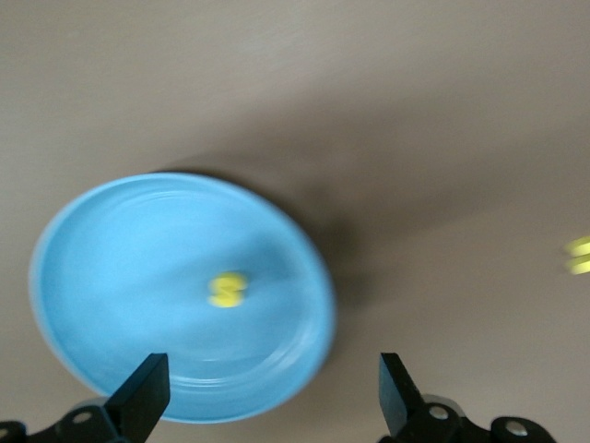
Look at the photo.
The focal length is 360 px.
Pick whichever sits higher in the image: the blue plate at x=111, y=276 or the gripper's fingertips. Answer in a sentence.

In the image, the blue plate at x=111, y=276 appears higher than the gripper's fingertips.

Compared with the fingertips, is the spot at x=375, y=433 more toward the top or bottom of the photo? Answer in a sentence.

The spot at x=375, y=433 is nearer the bottom of the photo than the fingertips.

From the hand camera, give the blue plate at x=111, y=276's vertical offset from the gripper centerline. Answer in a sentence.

In the eye-in-hand camera, the up/down gap between the gripper's aim and the blue plate at x=111, y=276 is 0.019 m up.

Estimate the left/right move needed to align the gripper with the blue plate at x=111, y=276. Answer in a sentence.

The left/right gap between the gripper fingers and the blue plate at x=111, y=276 measures 0.121 m to the left.

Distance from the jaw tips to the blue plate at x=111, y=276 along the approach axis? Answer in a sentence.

The along-axis distance from the fingertips to the blue plate at x=111, y=276 works out to 0.087 m.

